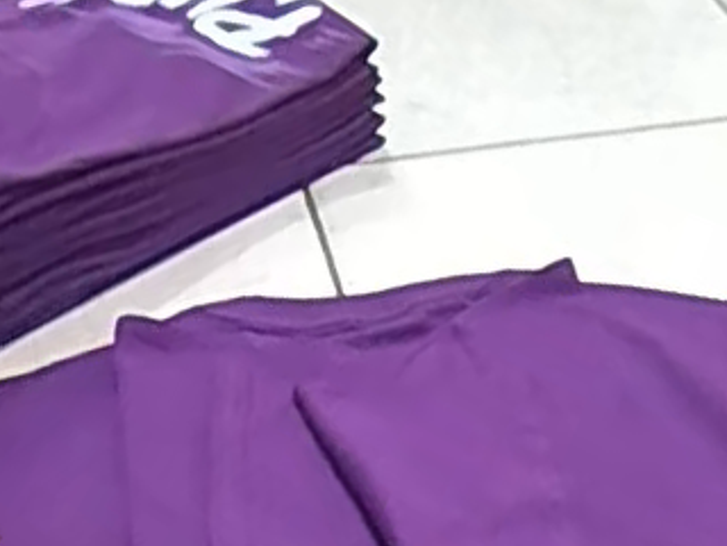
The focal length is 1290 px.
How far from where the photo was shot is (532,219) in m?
0.87

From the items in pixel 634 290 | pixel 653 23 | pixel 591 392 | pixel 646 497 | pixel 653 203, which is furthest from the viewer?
pixel 653 23

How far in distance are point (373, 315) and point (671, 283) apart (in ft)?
0.64

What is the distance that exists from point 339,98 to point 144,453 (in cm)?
31.2

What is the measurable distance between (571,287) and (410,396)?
139 millimetres

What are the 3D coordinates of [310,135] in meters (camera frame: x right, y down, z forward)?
(-0.035, -0.093, 0.881)

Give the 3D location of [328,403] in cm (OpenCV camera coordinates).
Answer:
(-1.9, 7.1, 69.8)

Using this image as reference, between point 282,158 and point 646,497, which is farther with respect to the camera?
point 282,158

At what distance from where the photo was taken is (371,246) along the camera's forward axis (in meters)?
0.84

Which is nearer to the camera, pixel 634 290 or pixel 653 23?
pixel 634 290

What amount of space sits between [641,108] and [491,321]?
0.32 metres

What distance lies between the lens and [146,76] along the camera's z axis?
84.8 cm

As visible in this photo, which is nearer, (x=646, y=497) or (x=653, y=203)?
(x=646, y=497)

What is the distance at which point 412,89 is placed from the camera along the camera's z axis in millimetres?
1006

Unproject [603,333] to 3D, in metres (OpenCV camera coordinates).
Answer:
(0.141, 0.035, 0.753)

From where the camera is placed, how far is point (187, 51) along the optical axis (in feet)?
2.83

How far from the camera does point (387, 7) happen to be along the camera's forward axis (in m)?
1.12

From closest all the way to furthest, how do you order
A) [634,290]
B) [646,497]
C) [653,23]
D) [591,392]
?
[646,497] < [591,392] < [634,290] < [653,23]

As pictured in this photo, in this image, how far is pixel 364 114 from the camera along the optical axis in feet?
2.95

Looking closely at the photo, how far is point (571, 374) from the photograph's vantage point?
2.377ft

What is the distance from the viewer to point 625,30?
3.590 ft

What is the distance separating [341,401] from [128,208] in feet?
0.67

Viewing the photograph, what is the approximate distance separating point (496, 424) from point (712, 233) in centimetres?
23.7
